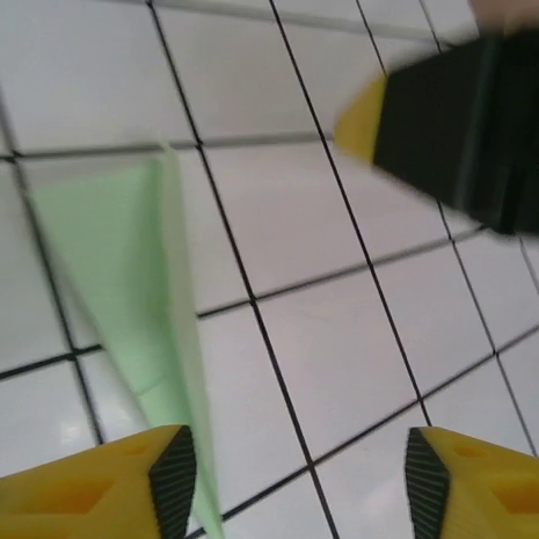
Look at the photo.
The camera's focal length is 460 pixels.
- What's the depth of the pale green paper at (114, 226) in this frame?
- Roughly 237 mm.
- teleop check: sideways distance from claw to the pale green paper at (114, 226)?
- Left: 95 mm.
